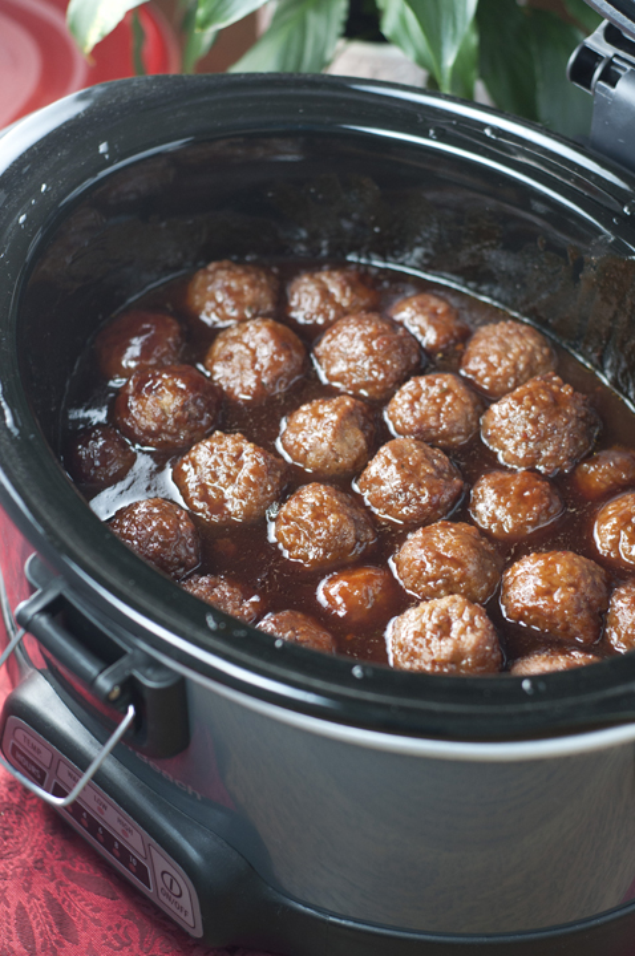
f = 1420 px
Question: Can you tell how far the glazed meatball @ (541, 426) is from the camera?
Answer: It's 0.406 m away.

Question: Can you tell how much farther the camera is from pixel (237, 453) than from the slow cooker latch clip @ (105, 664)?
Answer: 0.078 m.

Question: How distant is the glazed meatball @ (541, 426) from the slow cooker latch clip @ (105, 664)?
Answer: Roughly 0.153 m in a straight line.

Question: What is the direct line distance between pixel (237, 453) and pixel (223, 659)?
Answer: 0.104 m

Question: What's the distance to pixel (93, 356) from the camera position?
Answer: Around 0.432 m.

